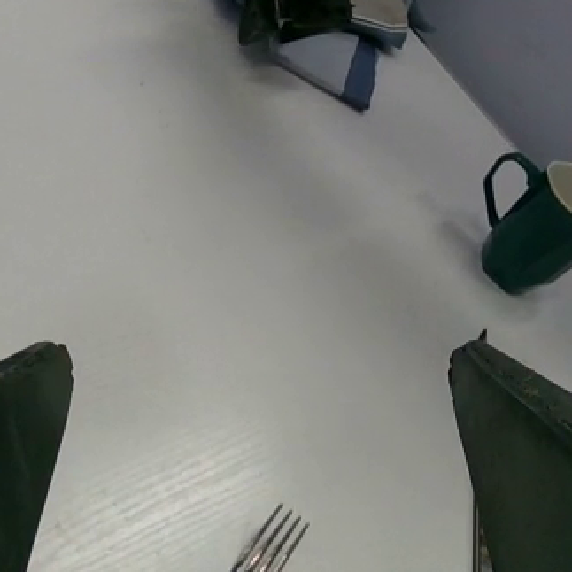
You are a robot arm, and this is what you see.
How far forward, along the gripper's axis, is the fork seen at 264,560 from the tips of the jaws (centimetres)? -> Around 3.7 centimetres forward.
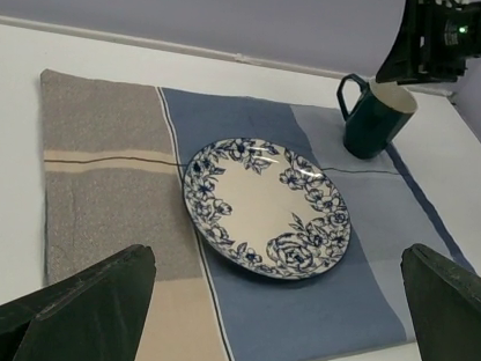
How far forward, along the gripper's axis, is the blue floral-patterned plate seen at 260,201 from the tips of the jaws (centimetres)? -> Around 27.0 centimetres forward.
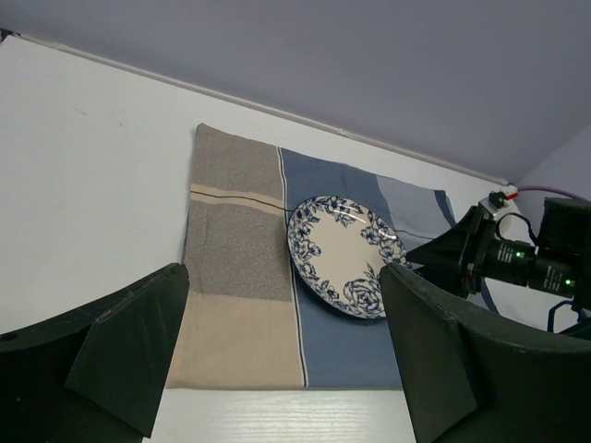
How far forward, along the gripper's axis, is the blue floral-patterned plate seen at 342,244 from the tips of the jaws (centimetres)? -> Around 25.2 centimetres forward.
